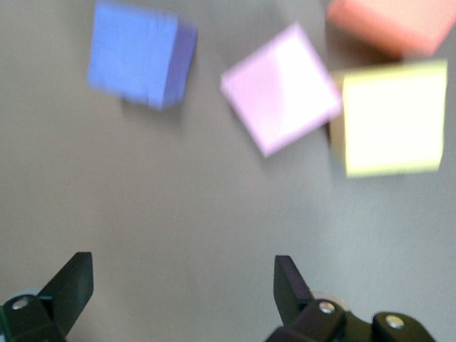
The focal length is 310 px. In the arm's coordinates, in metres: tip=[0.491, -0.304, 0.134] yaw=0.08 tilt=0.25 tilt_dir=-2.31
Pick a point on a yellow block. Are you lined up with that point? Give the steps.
Yellow block: pixel (392, 117)
Going straight down, the gripper lands at: (219, 182)
Gap right in the picture ≈ 0.122 m
Gap up in the picture ≈ 0.072 m
Picture right, in the arm's axes = (cos(yaw), sin(yaw)) = (cos(0.08), sin(0.08)) = (0.997, 0.080)
Picture up, in the arm's axes = (-sin(yaw), cos(yaw)) = (-0.080, 0.997)
Move = gap right × picture right + gap up × picture up = 0.122 × (0.997, 0.080) + 0.072 × (-0.080, 0.997) = (0.116, 0.082) m
Goal = tip + move = (0.491, -0.304) + (0.116, 0.082) = (0.607, -0.222) m
Length of the move = √(0.116² + 0.082²) = 0.142 m
Lined up (within 0.02 m)? 0.142 ≥ 0.02, so no
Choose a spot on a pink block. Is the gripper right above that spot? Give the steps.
Pink block: pixel (281, 87)
Going straight down, the gripper lands at: (219, 182)
Gap right in the picture ≈ 0.050 m
Gap up in the picture ≈ 0.092 m
Picture right, in the arm's axes = (cos(yaw), sin(yaw)) = (cos(0.08), sin(0.08)) = (0.997, 0.080)
Picture up, in the arm's axes = (-sin(yaw), cos(yaw)) = (-0.080, 0.997)
Move = gap right × picture right + gap up × picture up = 0.050 × (0.997, 0.080) + 0.092 × (-0.080, 0.997) = (0.042, 0.096) m
Goal = tip + move = (0.491, -0.304) + (0.042, 0.096) = (0.533, -0.208) m
Length of the move = √(0.042² + 0.096²) = 0.105 m
Lined up (within 0.02 m)? 0.105 ≥ 0.02, so no
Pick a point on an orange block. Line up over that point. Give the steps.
Orange block: pixel (395, 3)
Going straight down, the gripper lands at: (219, 182)
Gap right in the picture ≈ 0.115 m
Gap up in the picture ≈ 0.140 m
Picture right, in the arm's axes = (cos(yaw), sin(yaw)) = (cos(0.08), sin(0.08)) = (0.997, 0.080)
Picture up, in the arm's axes = (-sin(yaw), cos(yaw)) = (-0.080, 0.997)
Move = gap right × picture right + gap up × picture up = 0.115 × (0.997, 0.080) + 0.140 × (-0.080, 0.997) = (0.103, 0.149) m
Goal = tip + move = (0.491, -0.304) + (0.103, 0.149) = (0.594, -0.155) m
Length of the move = √(0.103² + 0.149²) = 0.181 m
Lined up before the move (within 0.02 m)? 0.181 ≥ 0.02, so no
